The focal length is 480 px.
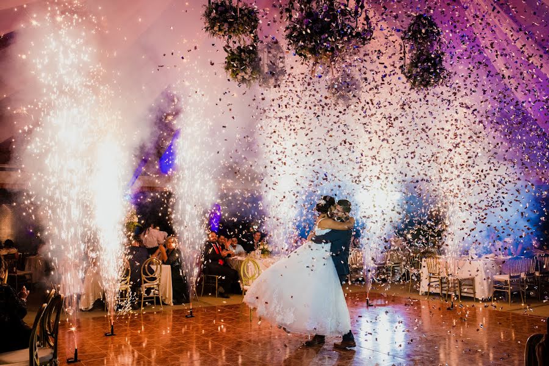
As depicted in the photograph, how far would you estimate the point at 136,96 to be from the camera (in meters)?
9.17

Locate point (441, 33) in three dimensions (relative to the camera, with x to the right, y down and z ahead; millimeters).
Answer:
(1824, -1631, 5266)

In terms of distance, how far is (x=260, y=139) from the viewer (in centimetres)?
1297

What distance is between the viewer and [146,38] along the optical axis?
6926 millimetres

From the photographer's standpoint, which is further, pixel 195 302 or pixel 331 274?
pixel 195 302

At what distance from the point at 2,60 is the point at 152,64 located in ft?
9.50

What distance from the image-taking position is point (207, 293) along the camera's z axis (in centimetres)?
966

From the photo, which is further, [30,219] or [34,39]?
[30,219]

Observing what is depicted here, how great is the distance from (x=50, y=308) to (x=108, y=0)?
413 centimetres

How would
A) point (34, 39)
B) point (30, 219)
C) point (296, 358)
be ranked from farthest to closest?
point (30, 219) → point (34, 39) → point (296, 358)

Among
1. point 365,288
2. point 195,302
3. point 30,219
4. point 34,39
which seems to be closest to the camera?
point 34,39

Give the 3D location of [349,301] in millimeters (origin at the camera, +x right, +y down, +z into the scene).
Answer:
(1328, 2081, 8492)

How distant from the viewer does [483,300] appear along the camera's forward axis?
8445 millimetres

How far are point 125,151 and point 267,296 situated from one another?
10.4m

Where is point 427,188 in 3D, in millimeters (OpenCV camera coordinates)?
(4288, 146, 13516)

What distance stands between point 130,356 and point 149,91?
18.0ft

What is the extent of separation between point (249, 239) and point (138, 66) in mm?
8527

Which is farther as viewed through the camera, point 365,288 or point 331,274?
point 365,288

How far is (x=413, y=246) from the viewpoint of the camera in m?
13.2

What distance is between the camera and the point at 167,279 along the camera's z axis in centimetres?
826

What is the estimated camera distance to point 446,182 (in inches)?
480

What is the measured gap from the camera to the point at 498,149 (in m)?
9.96

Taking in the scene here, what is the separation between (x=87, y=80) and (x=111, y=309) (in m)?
3.86
